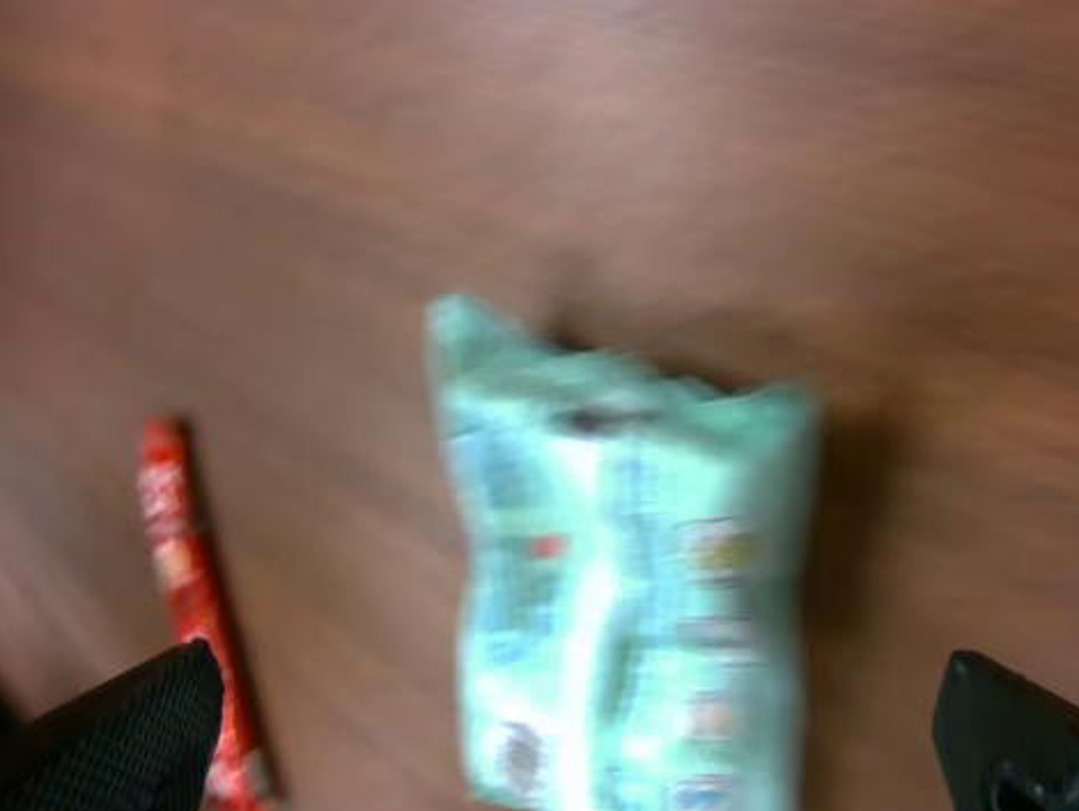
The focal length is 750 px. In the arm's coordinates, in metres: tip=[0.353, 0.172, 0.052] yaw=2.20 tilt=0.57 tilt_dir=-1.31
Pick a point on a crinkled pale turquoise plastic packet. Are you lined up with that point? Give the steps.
Crinkled pale turquoise plastic packet: pixel (634, 474)
Spot straight below the gripper: (694, 574)
Gap right in the picture ≈ -0.011 m
Gap up in the picture ≈ 0.017 m
Picture right, in the arm's axes = (cos(yaw), sin(yaw)) = (cos(2.20), sin(2.20)) = (-0.589, 0.808)
Picture up, in the arm's axes = (-sin(yaw), cos(yaw)) = (-0.808, -0.589)
Move = gap right × picture right + gap up × picture up = -0.011 × (-0.589, 0.808) + 0.017 × (-0.808, -0.589) = (-0.007, -0.019) m
New position = tip + move = (0.353, 0.172) + (-0.007, -0.019) = (0.346, 0.153) m
Length of the move = √((-0.007)² + (-0.019)²) = 0.02025 m
Lined up (within 0.02 m)? 0.02025 ≥ 0.02, so no
